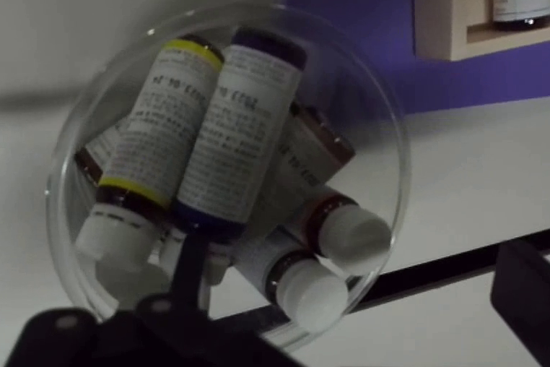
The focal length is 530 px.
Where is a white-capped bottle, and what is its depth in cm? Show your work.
Pixel: (297, 283)
Opposite edges: (250, 242), (339, 319)
Span in pixels = sqrt((339 - 250)**2 + (319 - 242)**2) = 118 px
Actual span ~ 3.9 cm
Depth = focal length * actual span / span in pixels = 530 * 3.9 / 118 = 17.5 cm
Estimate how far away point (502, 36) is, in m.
0.237
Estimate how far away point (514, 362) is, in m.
0.358
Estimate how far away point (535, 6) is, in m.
0.233
